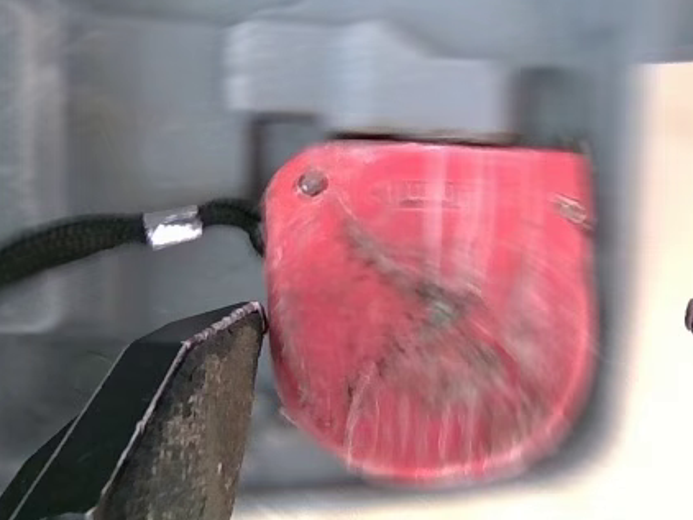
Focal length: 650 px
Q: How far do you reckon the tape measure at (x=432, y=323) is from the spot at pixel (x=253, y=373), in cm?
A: 2.8
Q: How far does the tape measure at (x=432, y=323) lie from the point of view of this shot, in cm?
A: 10.0
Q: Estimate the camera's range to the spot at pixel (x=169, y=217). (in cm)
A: 11.3
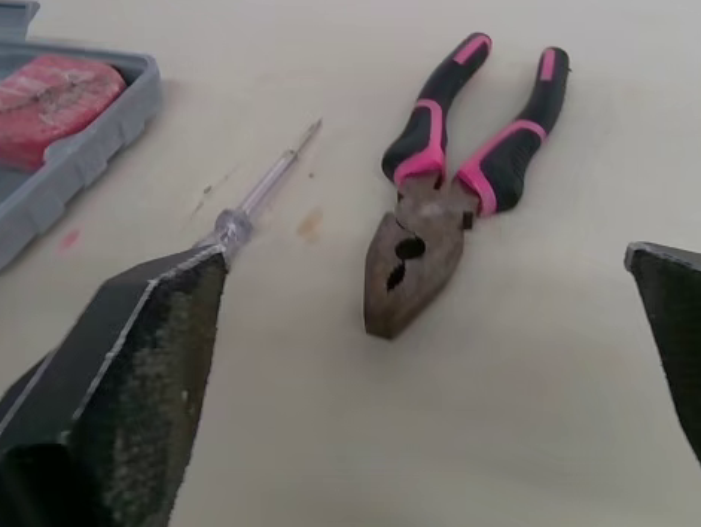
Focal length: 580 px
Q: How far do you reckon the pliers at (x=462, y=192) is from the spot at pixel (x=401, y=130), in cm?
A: 4.8
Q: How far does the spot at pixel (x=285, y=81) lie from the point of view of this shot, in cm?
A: 25.2
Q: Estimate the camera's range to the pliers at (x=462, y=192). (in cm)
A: 18.7
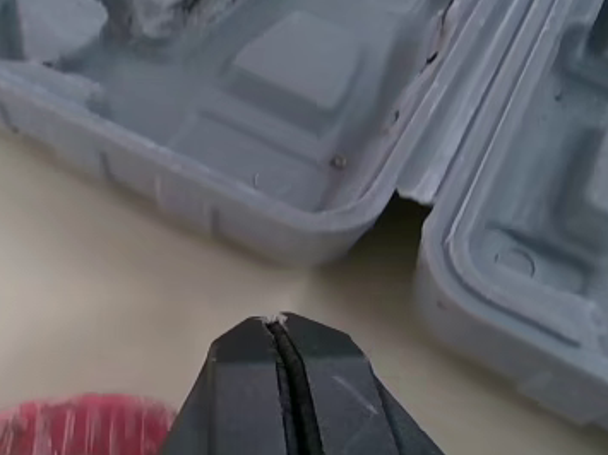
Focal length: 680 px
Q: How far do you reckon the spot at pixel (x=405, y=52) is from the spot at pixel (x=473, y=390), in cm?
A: 8.4
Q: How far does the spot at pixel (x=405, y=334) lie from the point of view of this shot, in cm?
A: 12.3
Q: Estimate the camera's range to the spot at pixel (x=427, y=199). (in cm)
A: 12.4
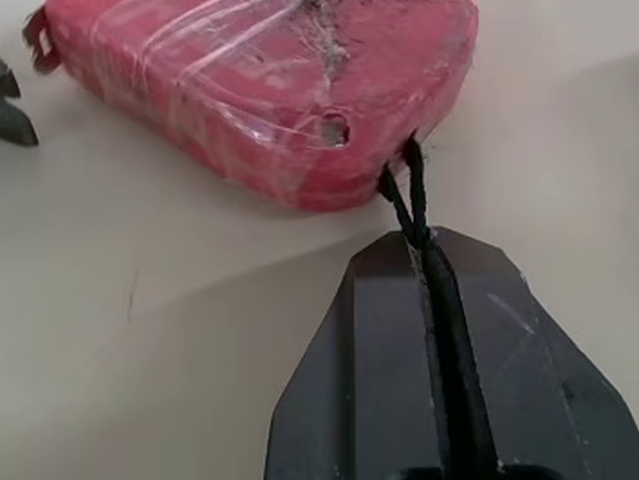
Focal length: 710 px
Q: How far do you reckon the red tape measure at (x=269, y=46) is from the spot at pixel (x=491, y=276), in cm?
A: 4.6
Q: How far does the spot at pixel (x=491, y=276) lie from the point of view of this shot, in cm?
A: 7.8
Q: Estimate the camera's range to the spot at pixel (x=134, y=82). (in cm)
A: 10.2
